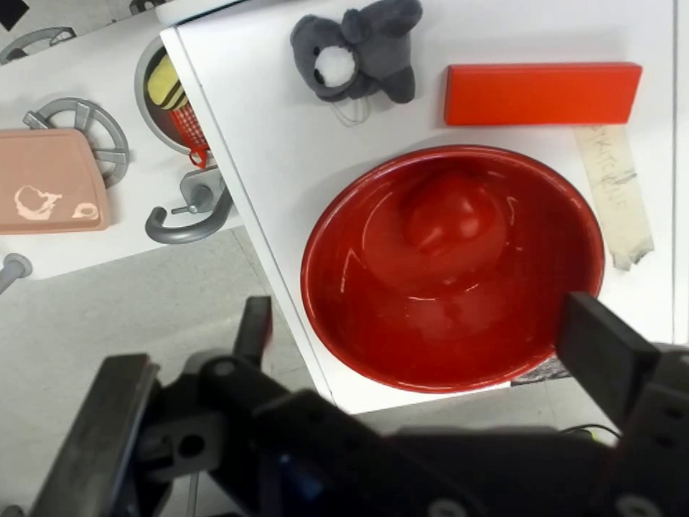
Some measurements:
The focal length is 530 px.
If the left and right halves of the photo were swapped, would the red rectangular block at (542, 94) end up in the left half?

yes

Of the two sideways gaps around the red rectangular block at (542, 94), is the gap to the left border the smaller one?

no

